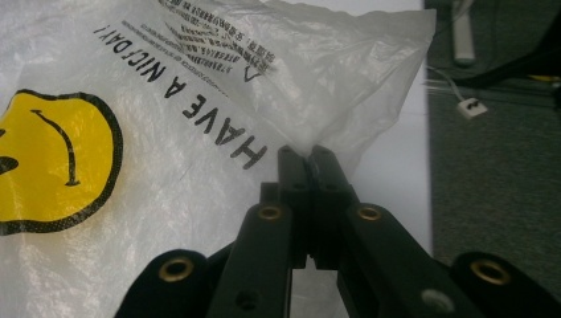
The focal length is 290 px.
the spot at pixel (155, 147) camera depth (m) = 0.175
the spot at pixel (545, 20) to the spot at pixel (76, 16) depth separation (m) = 0.939
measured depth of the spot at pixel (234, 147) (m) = 0.162
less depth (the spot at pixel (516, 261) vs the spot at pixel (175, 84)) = spot at pixel (175, 84)
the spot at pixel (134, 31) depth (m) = 0.225
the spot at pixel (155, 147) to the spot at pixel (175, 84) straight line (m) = 0.046
